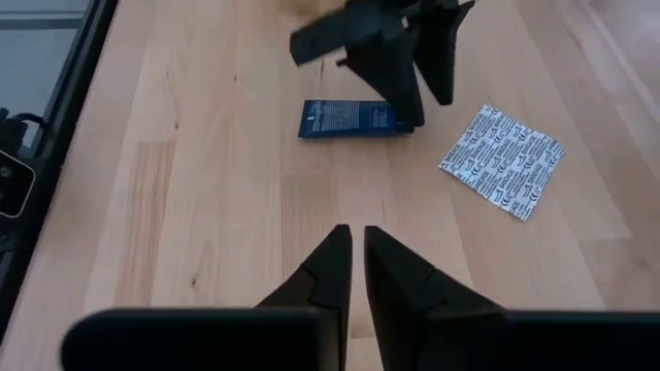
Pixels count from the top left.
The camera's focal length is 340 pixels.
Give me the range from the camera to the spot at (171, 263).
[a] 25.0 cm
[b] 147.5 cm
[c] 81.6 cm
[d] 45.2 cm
a

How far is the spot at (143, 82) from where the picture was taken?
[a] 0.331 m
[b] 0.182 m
a

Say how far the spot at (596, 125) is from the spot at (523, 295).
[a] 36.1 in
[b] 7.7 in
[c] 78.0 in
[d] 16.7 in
b

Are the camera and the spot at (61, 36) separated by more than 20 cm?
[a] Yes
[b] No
a

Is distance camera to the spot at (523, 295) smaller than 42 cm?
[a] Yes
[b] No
a

